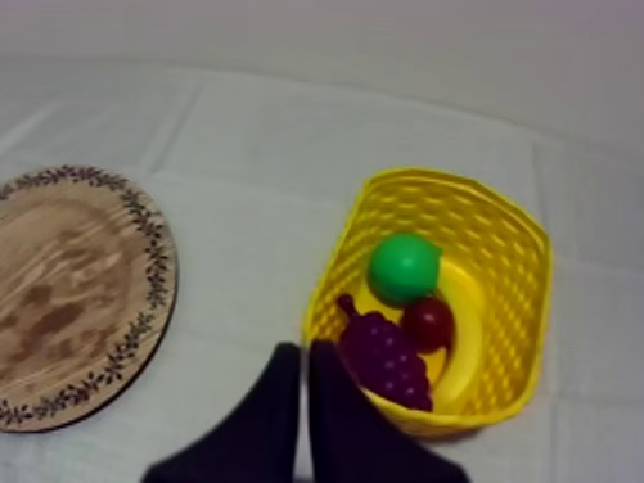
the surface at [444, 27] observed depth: 56.0 cm.
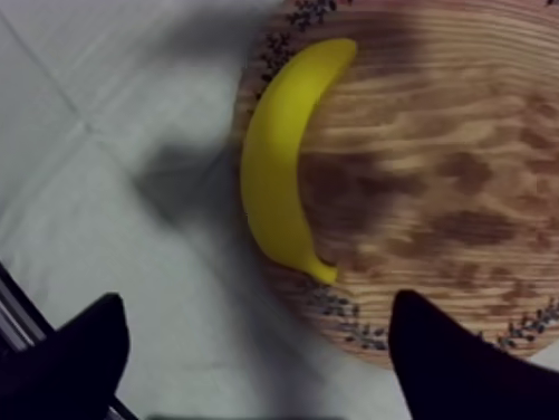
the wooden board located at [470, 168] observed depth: 26.2 cm.
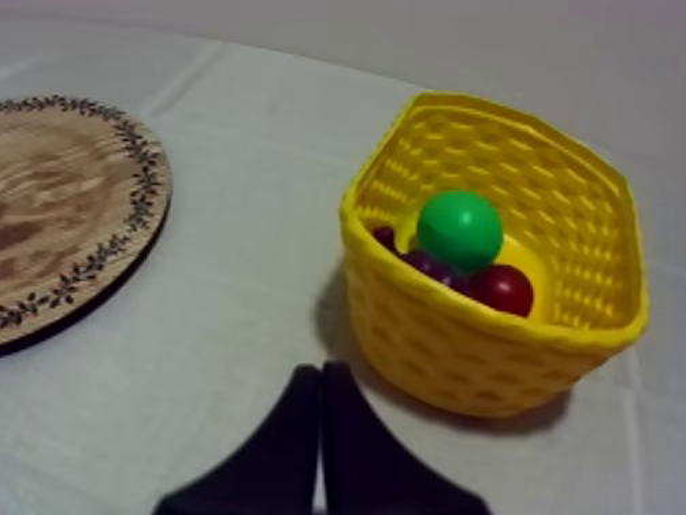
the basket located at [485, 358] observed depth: 25.2 cm.
